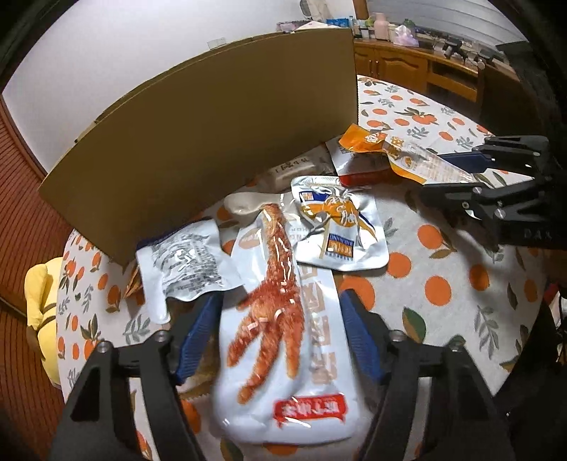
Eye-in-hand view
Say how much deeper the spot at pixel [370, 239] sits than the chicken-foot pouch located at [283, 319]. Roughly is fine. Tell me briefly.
3 cm farther.
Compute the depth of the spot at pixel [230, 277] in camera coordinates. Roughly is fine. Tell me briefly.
Depth: 12 cm.
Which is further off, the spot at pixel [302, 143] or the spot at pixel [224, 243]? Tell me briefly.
The spot at pixel [302, 143] sits farther back.
